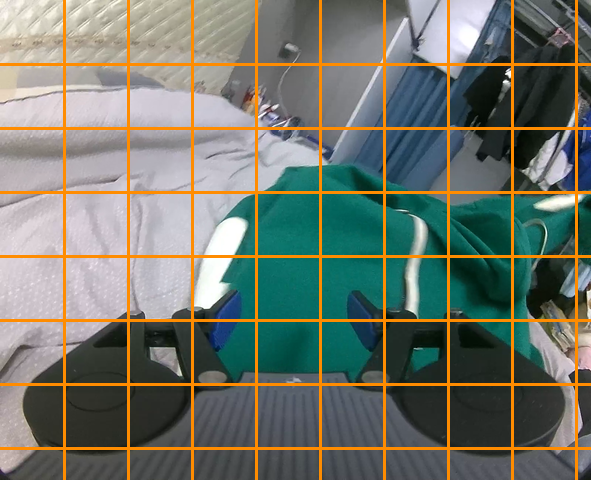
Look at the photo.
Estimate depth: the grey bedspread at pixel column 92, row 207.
26.8 cm
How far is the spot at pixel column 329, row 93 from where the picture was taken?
132.0 cm
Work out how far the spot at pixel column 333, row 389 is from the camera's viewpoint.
5.8 cm
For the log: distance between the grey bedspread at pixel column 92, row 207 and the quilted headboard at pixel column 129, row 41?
59.3 cm
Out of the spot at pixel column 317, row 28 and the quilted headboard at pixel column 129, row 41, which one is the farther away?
the spot at pixel column 317, row 28
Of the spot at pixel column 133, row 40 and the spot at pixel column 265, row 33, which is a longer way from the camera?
the spot at pixel column 265, row 33
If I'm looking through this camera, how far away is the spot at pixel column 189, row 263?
29.4 cm
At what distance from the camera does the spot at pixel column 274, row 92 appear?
138.7 cm
